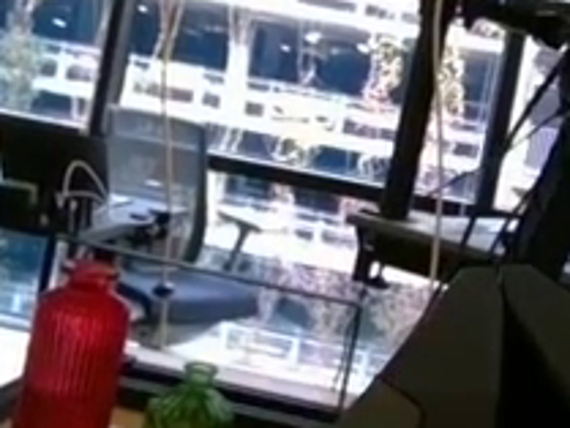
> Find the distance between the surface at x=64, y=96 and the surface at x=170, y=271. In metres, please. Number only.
1.02
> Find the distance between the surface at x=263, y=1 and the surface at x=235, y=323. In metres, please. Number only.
1.18
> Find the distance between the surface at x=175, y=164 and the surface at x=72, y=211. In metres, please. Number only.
1.25
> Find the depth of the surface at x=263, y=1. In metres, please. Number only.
3.28
